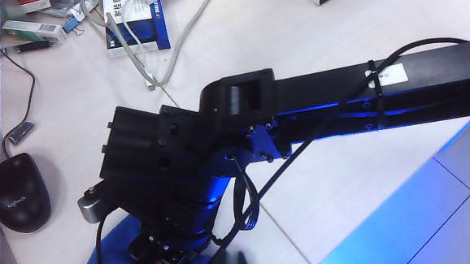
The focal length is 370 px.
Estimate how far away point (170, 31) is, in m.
0.648
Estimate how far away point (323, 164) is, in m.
0.517
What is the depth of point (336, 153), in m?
0.527
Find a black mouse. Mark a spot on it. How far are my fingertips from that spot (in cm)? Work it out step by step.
Where the fingertips would meet: pixel (231, 256), depth ≈ 9.5 cm
Black mouse: pixel (23, 192), depth ≈ 45.3 cm
Ahead = object depth - fingertip depth = 45.3 - 9.5 = 35.8 cm
Right of the fingertips ≈ -28.9 cm
Down from the fingertips ≈ 6.6 cm
Distance = √(ahead² + right² + down²) = √(35.8² + (-28.9)² + 6.6²) = 46.5 cm
